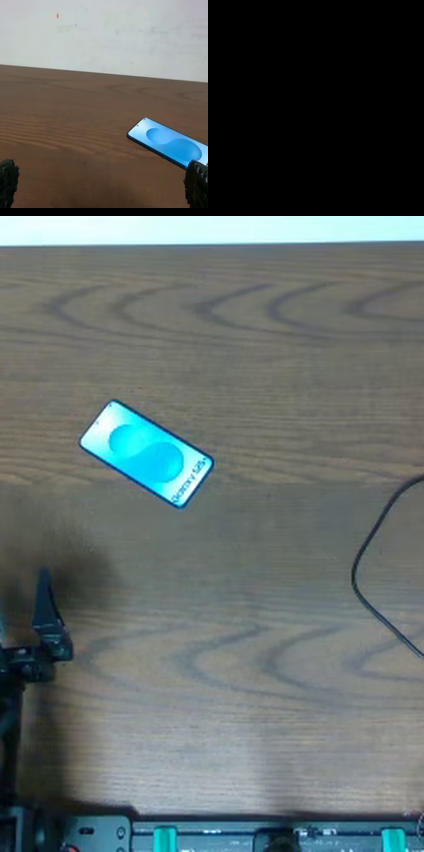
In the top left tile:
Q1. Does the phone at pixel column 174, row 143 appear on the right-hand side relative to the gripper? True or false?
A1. true

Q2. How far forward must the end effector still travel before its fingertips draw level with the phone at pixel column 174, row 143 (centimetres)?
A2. Approx. 20.4 centimetres.

